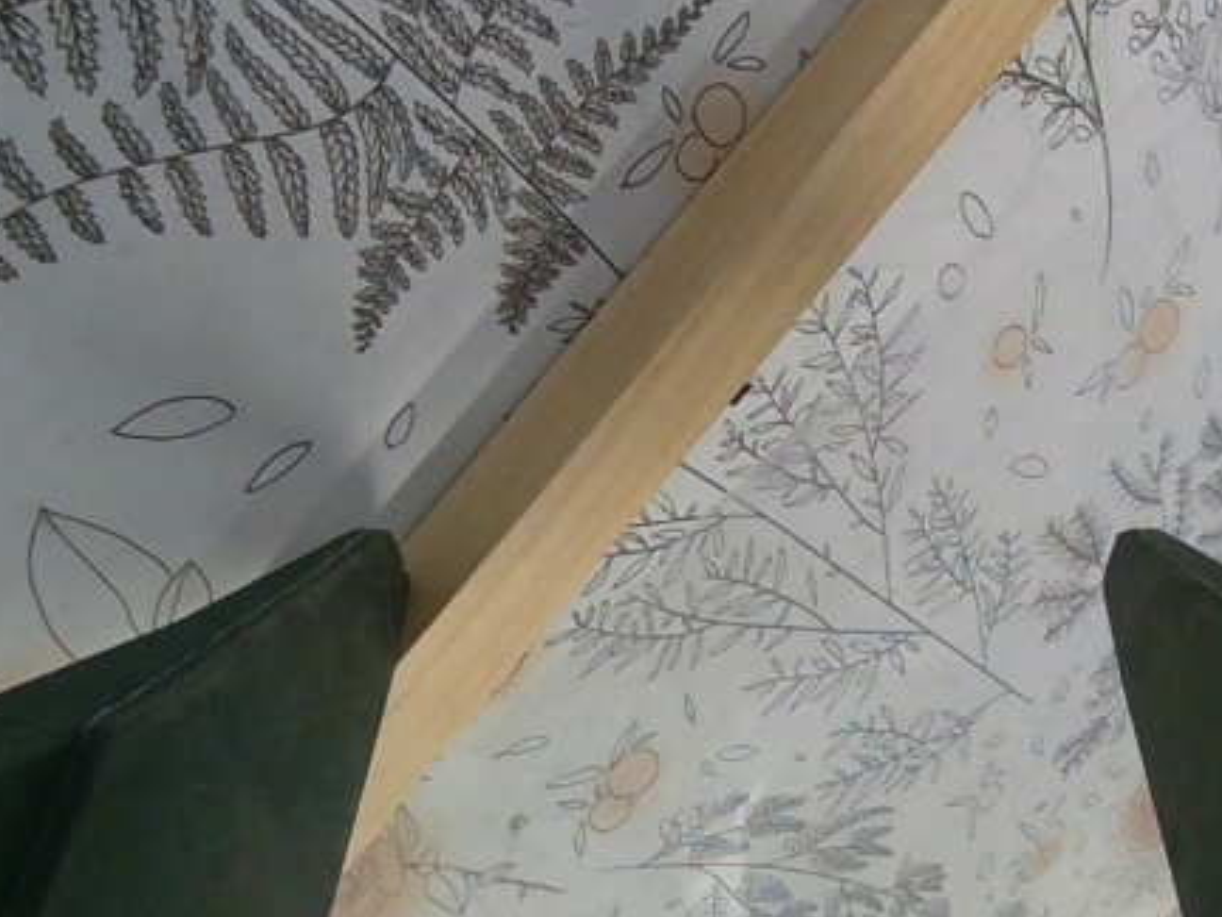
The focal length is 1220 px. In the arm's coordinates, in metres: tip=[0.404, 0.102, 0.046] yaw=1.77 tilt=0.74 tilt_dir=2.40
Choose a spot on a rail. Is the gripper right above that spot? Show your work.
Rail: at (818, 179)
Going straight down, the gripper lands at: (674, 475)
Gap right in the picture ≈ 0.024 m
Gap up in the picture ≈ 0.037 m
Picture right, in the arm's axes = (cos(yaw), sin(yaw)) = (cos(1.77), sin(1.77)) = (-0.198, 0.980)
Picture up, in the arm's axes = (-sin(yaw), cos(yaw)) = (-0.980, -0.198)
Move = gap right · picture right + gap up · picture up = 0.024 · (-0.198, 0.980) + 0.037 · (-0.980, -0.198) = (-0.041, 0.016) m
Target = tip + move = (0.404, 0.102) + (-0.041, 0.016) = (0.363, 0.118) m
Length of the move = √((-0.041)² + 0.016²) = 0.044 m
Lined up (within 0.02 m)? 0.044 ≥ 0.02, so no
